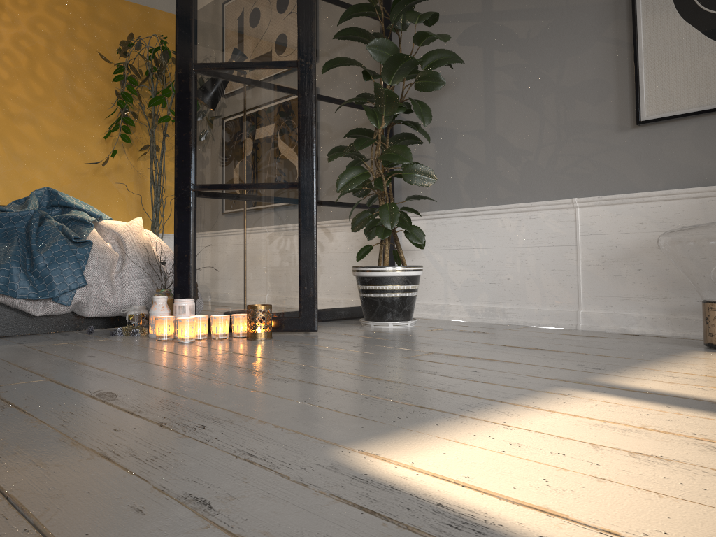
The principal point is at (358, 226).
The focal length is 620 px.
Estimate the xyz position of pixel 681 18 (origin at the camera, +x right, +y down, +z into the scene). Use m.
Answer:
(1.32, -0.85, 2.53)

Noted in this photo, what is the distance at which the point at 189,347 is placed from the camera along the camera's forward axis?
7.63 ft

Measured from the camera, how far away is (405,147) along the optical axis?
272 cm

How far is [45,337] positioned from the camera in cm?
273

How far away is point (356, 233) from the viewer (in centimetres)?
351

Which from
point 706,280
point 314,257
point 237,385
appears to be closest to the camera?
point 237,385

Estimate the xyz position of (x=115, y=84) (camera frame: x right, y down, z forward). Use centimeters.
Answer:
(-208, -121, 531)

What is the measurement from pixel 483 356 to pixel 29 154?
4.20 meters

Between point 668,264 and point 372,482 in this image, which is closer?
point 372,482

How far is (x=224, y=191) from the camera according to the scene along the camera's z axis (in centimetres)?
279

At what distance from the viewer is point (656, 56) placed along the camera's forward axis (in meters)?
2.60

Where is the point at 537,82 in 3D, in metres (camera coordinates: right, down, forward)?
(0.88, -0.70, 3.03)

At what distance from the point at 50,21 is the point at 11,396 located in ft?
14.3

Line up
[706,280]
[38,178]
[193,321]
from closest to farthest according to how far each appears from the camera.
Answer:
[706,280] → [193,321] → [38,178]

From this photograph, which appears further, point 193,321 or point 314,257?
point 314,257

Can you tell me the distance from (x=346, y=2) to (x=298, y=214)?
1.48 meters

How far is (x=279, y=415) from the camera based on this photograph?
127 cm

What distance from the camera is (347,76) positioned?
3531 millimetres

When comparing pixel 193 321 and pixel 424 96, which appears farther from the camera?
pixel 424 96

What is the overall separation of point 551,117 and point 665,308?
3.34 ft

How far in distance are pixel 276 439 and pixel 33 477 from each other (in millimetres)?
382

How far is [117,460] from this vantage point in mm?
986

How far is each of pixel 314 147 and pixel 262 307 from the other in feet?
2.45
